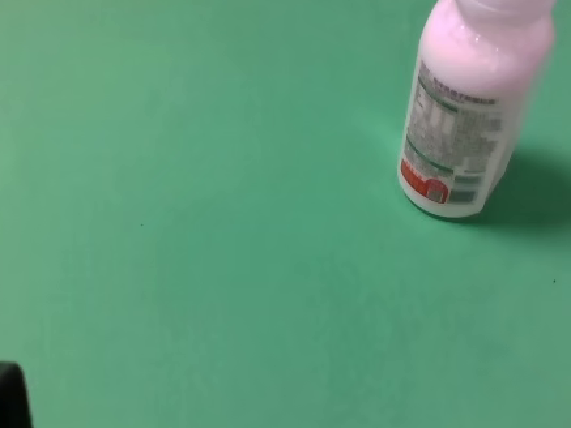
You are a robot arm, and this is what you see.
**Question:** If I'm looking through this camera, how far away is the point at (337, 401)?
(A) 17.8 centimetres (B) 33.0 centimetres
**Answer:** B

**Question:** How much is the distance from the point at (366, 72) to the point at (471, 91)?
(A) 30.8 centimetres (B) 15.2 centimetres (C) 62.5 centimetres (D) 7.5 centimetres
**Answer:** B

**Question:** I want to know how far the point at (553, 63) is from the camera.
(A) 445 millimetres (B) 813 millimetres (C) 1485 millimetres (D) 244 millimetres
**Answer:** A

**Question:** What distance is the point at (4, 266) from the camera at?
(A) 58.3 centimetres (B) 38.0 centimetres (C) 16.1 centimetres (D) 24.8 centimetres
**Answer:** B

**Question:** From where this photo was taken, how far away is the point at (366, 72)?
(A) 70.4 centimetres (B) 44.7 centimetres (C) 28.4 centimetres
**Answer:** B

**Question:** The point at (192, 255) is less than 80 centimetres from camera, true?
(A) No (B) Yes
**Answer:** B

